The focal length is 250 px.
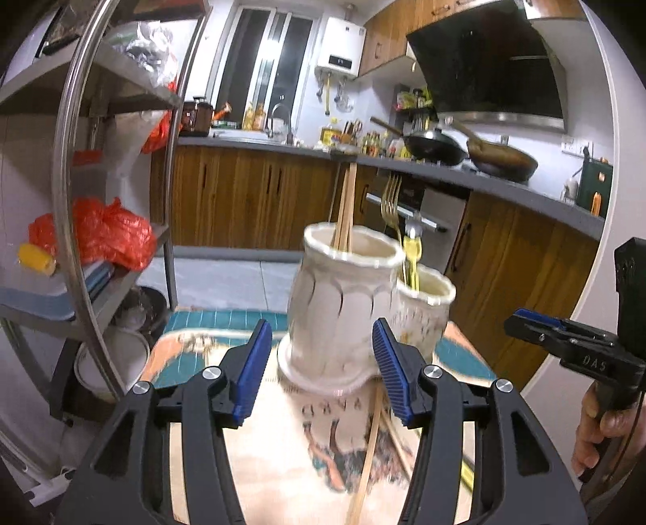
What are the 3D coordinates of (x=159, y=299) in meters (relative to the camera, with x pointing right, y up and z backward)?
(-0.602, -0.131, -0.784)

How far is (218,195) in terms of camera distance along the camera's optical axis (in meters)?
1.396

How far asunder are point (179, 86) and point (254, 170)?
86.0 cm

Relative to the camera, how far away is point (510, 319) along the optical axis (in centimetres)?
15.9

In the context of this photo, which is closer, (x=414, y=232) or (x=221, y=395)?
(x=221, y=395)

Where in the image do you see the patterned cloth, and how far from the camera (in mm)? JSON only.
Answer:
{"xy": [283, 444], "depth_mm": 167}

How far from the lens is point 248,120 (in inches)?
69.10

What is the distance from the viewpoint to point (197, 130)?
50.60 inches

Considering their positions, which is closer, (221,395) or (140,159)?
(221,395)

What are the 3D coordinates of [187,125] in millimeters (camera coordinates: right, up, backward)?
(-830, 868, -1218)

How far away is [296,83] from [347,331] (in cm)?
232.0

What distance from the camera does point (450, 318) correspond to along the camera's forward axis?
2.176 ft

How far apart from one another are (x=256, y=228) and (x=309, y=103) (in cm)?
118.8

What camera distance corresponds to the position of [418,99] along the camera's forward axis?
1.358 m

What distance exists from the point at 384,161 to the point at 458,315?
69.9cm

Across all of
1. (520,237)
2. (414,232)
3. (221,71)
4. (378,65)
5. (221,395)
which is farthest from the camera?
(221,71)

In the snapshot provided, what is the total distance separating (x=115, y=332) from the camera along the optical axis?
53.3 cm

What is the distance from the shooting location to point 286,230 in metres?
1.632

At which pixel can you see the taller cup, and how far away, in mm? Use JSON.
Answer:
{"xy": [343, 307], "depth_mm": 176}
